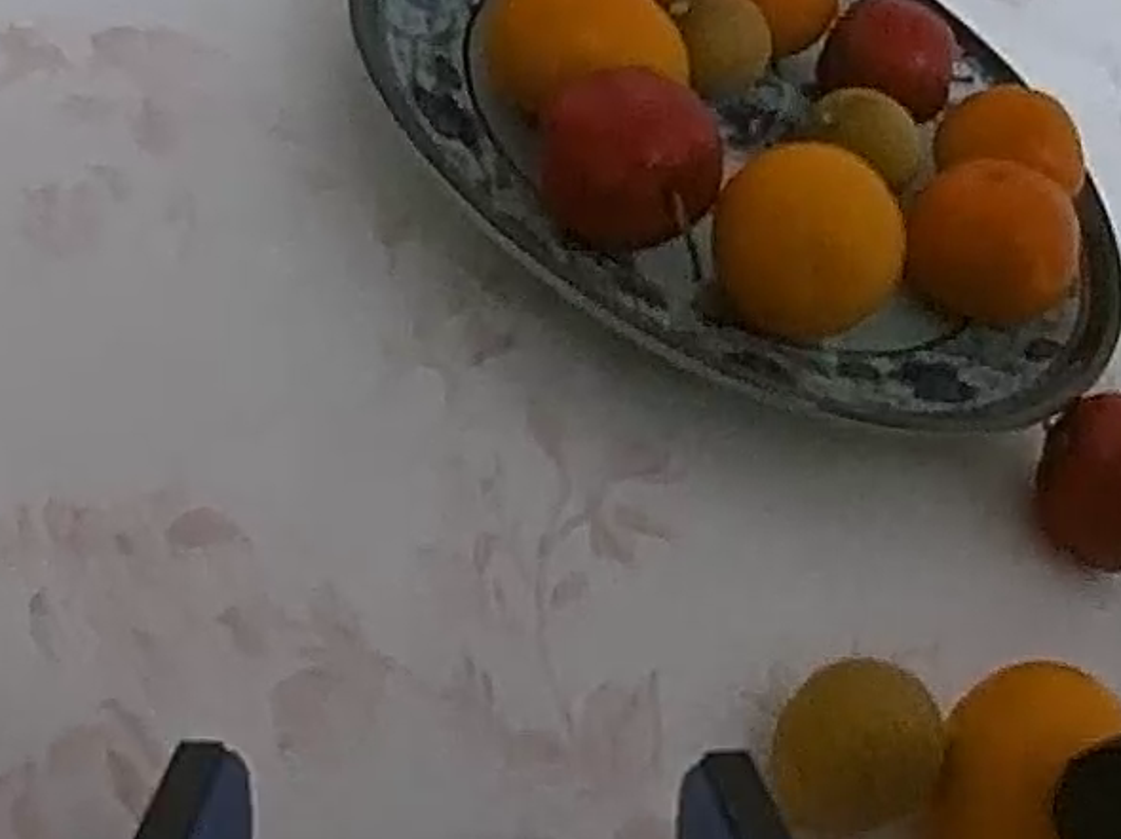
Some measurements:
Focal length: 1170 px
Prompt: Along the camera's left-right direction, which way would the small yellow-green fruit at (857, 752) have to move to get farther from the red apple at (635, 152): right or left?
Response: right

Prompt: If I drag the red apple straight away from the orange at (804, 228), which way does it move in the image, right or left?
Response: left

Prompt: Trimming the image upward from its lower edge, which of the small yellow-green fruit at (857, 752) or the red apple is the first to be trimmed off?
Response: the small yellow-green fruit

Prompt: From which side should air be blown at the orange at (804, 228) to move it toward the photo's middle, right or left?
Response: right

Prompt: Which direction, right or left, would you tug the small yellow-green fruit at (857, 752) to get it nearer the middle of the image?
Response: left

